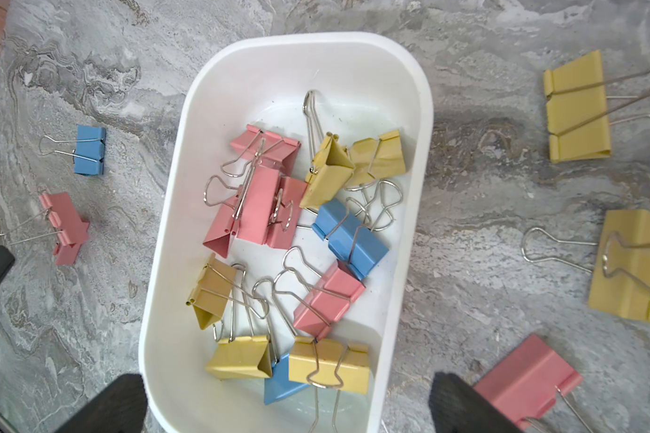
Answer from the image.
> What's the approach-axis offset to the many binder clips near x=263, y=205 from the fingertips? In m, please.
0.138
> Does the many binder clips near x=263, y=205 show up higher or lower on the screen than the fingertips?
higher
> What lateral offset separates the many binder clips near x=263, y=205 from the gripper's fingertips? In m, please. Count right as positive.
-0.021
